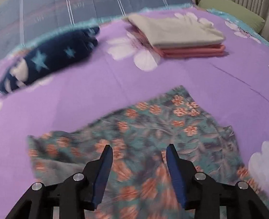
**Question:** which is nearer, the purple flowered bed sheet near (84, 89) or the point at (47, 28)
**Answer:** The purple flowered bed sheet near (84, 89)

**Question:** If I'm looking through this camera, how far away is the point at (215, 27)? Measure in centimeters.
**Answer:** 53.0 centimeters

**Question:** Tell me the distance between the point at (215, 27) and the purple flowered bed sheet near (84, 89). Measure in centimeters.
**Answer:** 62.6 centimeters

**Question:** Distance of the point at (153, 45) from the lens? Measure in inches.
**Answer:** 11.6 inches

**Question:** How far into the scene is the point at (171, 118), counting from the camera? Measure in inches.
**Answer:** 9.0 inches

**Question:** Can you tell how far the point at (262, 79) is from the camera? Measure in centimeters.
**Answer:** 25.6 centimeters

